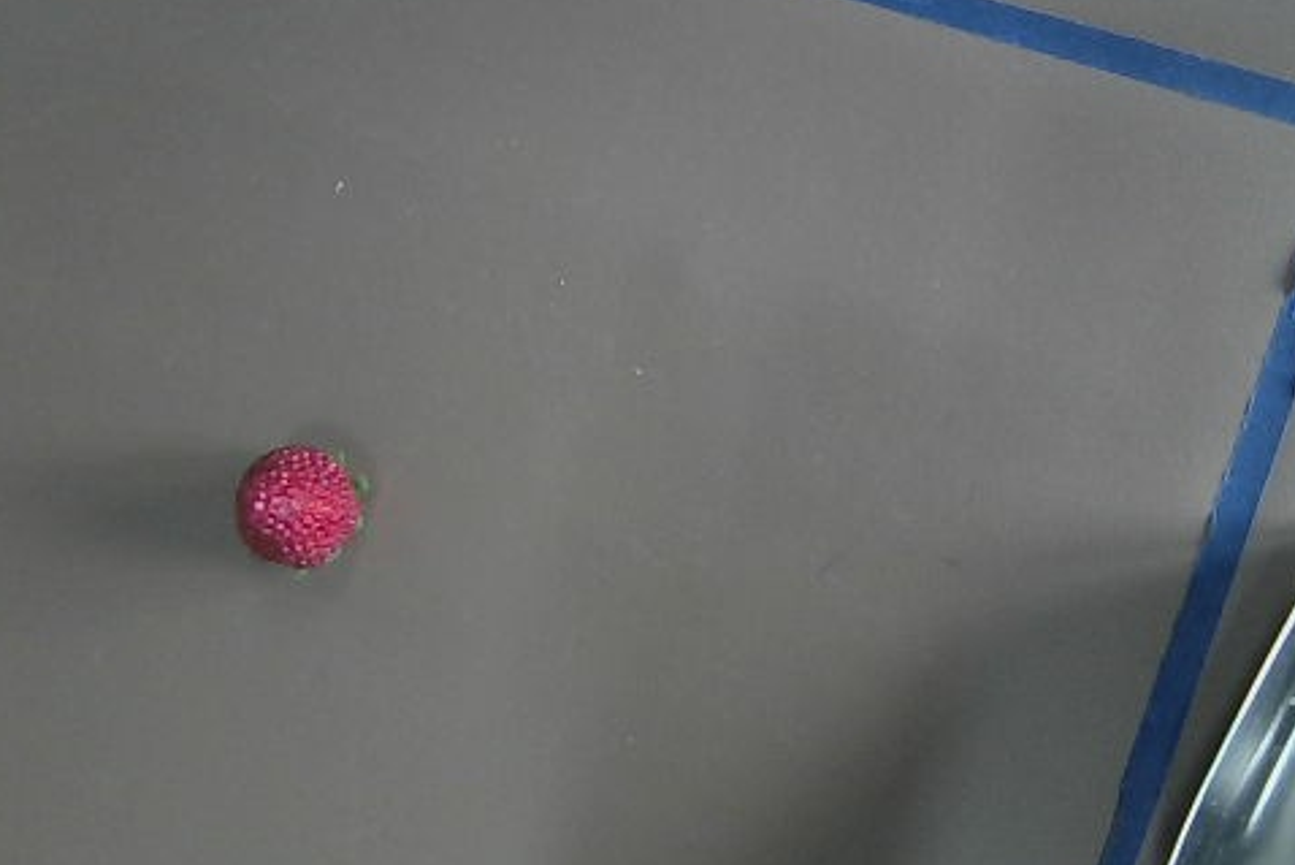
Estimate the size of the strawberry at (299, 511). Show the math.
True span ≈ 3.2 cm
Edges: (299, 446), (299, 568)
Span in pixels = 568 − 446 = 122 px
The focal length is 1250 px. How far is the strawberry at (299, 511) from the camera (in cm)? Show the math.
Distance = focal length × true span / span in pixels = 1250 × 3.2 / 122 = 32.8 cm
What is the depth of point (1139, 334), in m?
0.318
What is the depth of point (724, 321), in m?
0.333
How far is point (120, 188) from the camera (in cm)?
35.9
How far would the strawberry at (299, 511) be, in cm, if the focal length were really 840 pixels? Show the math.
Distance = focal length × true span / span in pixels = 840 × 3.2 / 122 = 22.0 cm
